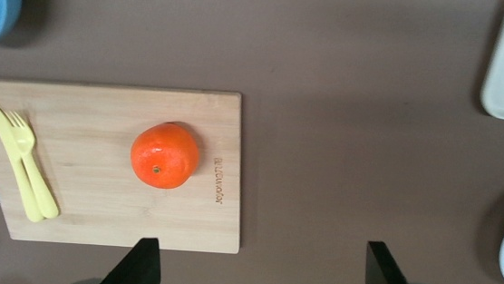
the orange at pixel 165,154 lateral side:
Left.
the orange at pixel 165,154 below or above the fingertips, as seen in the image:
Above.
